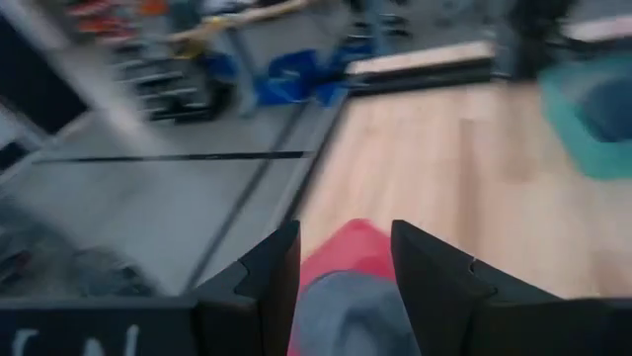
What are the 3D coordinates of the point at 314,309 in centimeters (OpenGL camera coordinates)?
(-0.5, -13.6, -34.1)

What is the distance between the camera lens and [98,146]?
3.450 metres

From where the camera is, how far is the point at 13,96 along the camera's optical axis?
10.782ft

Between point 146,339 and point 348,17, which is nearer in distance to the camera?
point 146,339

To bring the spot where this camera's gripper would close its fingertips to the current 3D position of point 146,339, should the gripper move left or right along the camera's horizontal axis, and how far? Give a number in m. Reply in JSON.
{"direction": "left", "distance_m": 0.029}

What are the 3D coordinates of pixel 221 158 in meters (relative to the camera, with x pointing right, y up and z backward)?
(-0.746, 0.174, -2.455)

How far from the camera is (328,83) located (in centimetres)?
266.3

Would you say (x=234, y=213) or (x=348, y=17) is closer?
(x=234, y=213)

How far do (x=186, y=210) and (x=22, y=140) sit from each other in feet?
8.796

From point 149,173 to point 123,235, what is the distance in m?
0.667

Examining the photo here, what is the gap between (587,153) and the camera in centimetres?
39.1

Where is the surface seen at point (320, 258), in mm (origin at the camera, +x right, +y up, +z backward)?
(2, -94, -389)

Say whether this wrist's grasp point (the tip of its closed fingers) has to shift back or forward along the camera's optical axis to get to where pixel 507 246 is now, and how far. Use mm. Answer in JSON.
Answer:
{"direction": "forward", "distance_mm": 279}

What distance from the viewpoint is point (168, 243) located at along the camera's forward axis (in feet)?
6.391

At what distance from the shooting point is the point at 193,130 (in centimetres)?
297.3

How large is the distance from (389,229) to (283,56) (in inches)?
109.50

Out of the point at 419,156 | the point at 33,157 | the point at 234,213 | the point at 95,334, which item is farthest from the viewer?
the point at 33,157

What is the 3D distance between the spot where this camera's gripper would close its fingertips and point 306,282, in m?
0.301

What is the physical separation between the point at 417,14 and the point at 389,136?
10.057 feet

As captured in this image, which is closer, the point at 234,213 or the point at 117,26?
the point at 234,213

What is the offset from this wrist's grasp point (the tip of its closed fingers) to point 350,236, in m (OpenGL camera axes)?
(0.029, -0.050, -0.293)

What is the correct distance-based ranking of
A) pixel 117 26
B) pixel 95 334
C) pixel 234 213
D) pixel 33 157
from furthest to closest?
pixel 33 157 > pixel 117 26 > pixel 234 213 > pixel 95 334

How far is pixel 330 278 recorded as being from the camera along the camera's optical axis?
0.369 meters

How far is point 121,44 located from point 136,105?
1.304 meters

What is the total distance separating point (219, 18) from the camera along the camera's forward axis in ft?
7.039

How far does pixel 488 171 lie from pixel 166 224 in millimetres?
2060

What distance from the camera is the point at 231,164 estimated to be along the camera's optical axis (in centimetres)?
235.0
